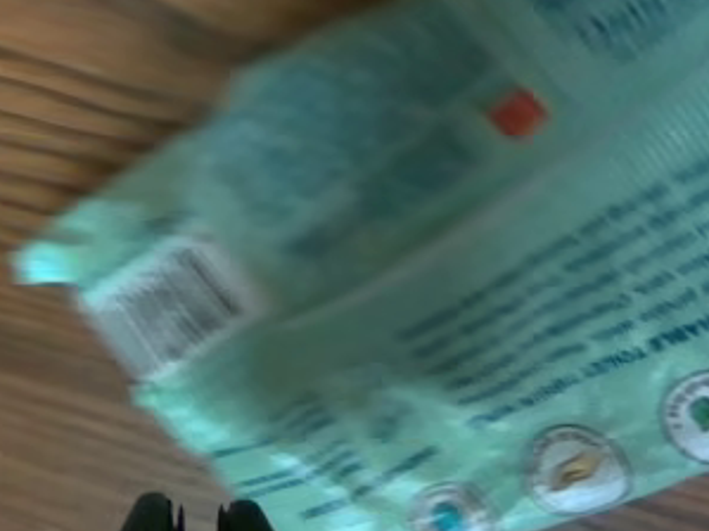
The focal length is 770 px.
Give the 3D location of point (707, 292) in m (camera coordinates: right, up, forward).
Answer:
(0.039, -0.003, 0.095)

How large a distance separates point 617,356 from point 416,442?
30mm

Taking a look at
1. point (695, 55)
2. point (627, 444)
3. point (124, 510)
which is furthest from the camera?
point (124, 510)

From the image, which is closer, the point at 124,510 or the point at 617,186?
the point at 617,186

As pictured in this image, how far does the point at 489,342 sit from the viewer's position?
10.6cm

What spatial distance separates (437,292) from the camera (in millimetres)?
106

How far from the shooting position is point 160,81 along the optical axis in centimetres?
12.2

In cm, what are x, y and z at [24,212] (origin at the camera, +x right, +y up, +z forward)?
(-6.0, 1.0, 13.3)

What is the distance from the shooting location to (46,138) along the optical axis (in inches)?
5.04

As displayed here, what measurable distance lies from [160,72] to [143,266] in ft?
0.10

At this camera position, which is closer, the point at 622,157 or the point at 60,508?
the point at 622,157

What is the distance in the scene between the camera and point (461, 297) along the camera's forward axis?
105 millimetres

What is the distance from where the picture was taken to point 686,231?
0.09 m

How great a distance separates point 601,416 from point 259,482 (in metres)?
0.05

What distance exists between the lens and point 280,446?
121 millimetres

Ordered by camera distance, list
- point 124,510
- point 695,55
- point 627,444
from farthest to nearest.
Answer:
1. point 124,510
2. point 627,444
3. point 695,55

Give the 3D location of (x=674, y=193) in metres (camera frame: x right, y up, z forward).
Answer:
(0.035, 0.008, 0.092)

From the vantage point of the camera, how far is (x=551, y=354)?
0.339 feet

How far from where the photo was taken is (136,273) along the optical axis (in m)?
0.12

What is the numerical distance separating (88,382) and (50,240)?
0.03m

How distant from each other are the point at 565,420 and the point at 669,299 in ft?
0.07

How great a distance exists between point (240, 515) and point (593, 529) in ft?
0.24

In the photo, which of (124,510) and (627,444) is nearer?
(627,444)
